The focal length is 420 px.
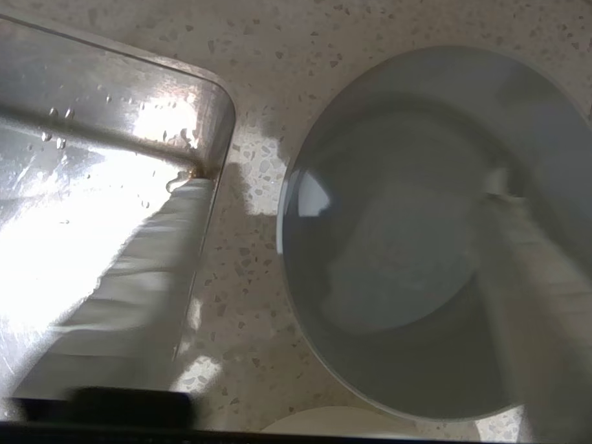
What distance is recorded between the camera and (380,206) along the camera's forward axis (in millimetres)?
214

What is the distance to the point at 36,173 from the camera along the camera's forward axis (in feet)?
1.152

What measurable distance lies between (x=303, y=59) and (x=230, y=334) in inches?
4.97

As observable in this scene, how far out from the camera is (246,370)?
18.2cm

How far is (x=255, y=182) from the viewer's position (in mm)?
185

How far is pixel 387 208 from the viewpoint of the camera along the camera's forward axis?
8.42 inches

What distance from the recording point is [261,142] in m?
0.184

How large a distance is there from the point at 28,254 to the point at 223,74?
0.268m

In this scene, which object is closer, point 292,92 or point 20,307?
point 292,92

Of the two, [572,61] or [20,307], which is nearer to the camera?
[572,61]

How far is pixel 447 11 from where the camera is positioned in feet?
0.655

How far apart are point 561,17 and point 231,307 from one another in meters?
0.218

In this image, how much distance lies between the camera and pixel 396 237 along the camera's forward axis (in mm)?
212

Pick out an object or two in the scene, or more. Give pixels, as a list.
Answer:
- pale mint-white bowl [449, 229]

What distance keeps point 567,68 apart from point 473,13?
0.058 m

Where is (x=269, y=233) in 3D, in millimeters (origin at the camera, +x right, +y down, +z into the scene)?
(-12, 5, 185)

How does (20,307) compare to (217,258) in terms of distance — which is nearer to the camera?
(217,258)

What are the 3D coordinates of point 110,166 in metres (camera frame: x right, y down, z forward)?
(-0.157, -0.047, 0.354)
